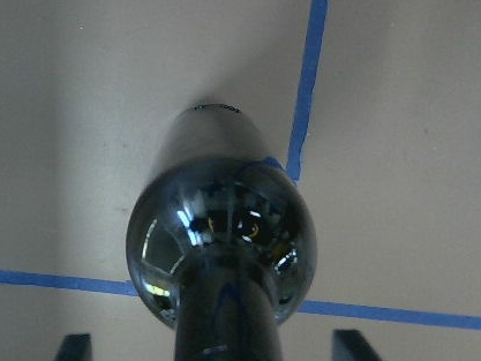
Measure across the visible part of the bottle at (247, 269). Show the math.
Real span ≈ 6.8 cm
Edges: (128, 269), (314, 269)
Span in pixels = 314 − 128 = 186 px
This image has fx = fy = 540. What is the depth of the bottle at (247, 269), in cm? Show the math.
Distance from the camera = focal length × real span ÷ span in pixels = 540 × 6.8 ÷ 186 = 19.7 cm
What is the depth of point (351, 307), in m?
0.373
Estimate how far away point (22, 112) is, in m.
0.349
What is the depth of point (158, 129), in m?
0.346
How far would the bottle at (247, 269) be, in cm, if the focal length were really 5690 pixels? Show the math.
Distance from the camera = focal length × real span ÷ span in pixels = 5690 × 6.8 ÷ 186 = 208.0 cm
